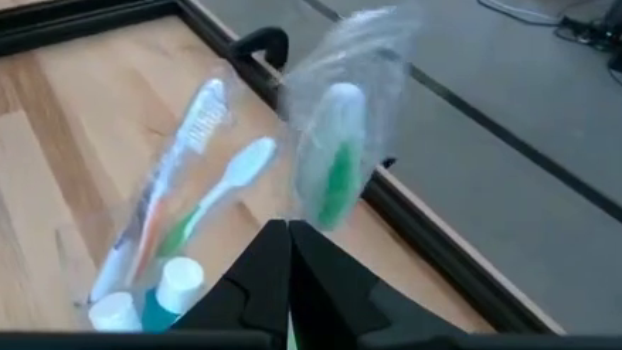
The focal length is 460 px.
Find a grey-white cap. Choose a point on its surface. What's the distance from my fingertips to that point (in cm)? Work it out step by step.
Where the fingertips would meet: at (288, 238), depth ≈ 10.9 cm
Grey-white cap: at (179, 288), depth ≈ 23.7 cm
Ahead = object depth - fingertip depth = 23.7 - 10.9 = 12.8 cm
Right of the fingertips ≈ -4.4 cm
Down from the fingertips ≈ 4.8 cm
Distance = √(ahead² + right² + down²) = √(12.8² + (-4.4)² + 4.8²) = 14.4 cm
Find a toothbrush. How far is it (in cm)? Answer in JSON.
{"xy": [251, 159], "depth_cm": 21.6}
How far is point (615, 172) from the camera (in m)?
1.757
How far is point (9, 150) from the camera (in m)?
0.427
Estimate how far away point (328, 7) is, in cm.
255.9
